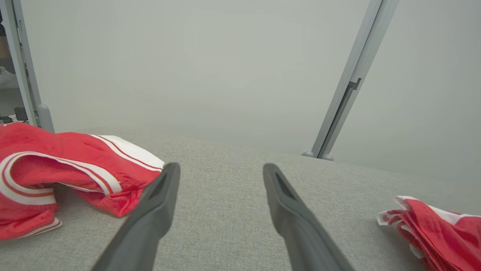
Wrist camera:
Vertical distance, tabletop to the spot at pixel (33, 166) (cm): 7.0
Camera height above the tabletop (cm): 20.9
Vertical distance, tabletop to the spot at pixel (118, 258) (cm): 15.0
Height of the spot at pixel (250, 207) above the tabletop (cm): 0.0
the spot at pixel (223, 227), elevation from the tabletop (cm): 0.0
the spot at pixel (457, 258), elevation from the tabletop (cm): 5.0
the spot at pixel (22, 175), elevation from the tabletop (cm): 6.8
